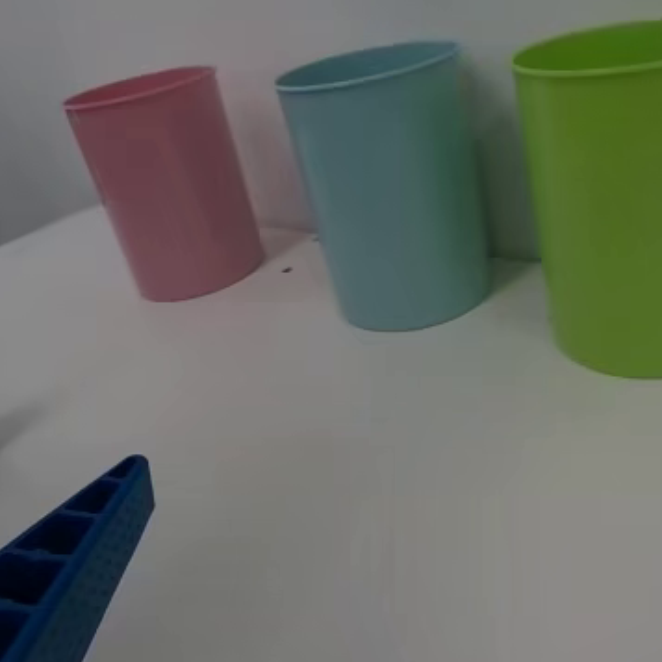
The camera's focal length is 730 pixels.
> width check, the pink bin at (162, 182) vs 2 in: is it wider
yes
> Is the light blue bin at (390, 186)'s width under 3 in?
no
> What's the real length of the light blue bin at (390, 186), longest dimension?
10.0 in
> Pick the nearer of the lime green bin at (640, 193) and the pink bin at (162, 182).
the lime green bin
